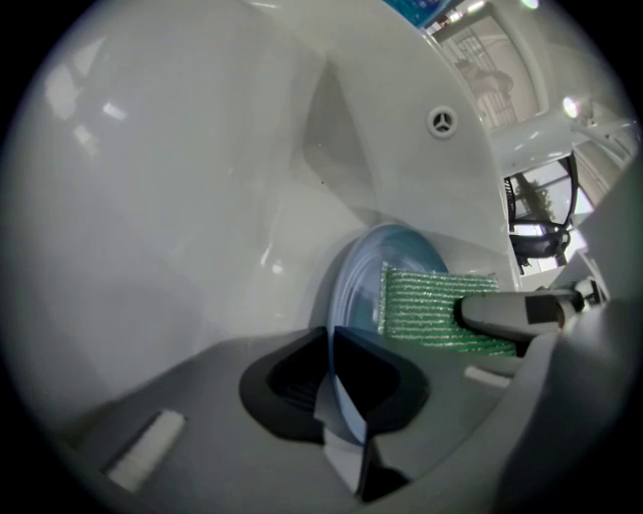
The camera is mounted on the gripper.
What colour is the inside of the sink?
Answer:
White
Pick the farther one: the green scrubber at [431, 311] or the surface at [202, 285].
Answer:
the green scrubber at [431, 311]
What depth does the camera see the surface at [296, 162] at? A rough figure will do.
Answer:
about 11 centimeters
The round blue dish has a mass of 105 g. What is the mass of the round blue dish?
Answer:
The round blue dish has a mass of 105 g.
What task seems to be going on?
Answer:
Washing up in a sink
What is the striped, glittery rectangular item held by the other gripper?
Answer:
A scrubbing sponge
